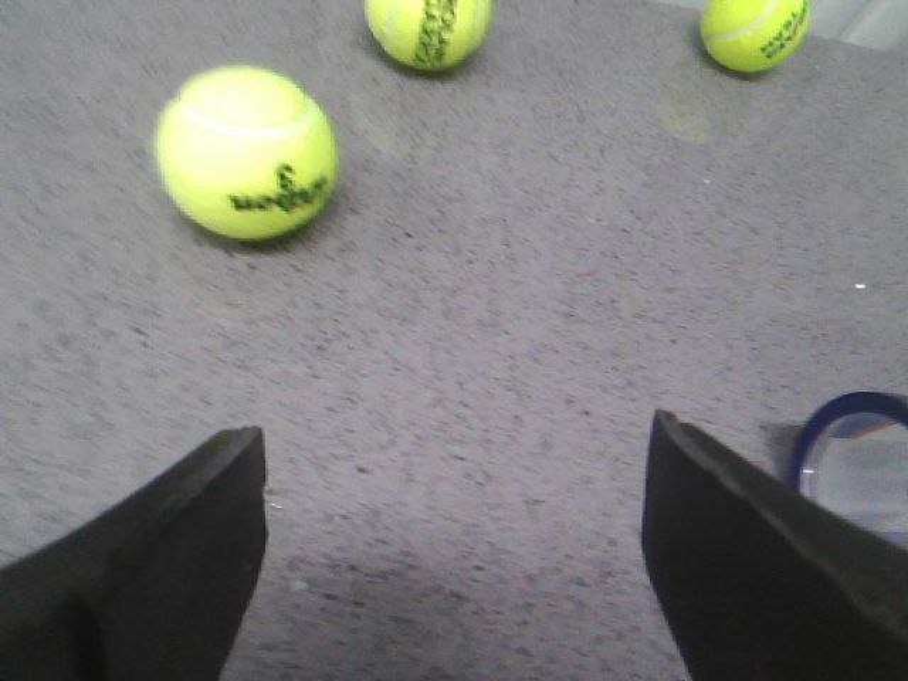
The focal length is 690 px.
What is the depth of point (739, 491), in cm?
8.4
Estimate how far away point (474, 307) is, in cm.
31.0
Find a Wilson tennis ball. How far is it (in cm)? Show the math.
Pixel: (244, 145)
Endpoints: (185, 213), (304, 94)
Size in pixels = √((304 − 185)² + (213 − 94)²) = 168 px
Physical size ≈ 6.6 cm
Depth = focal length × physical size / size in pixels = 690 × 6.6 / 168 = 27.1 cm
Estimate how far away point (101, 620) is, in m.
0.066
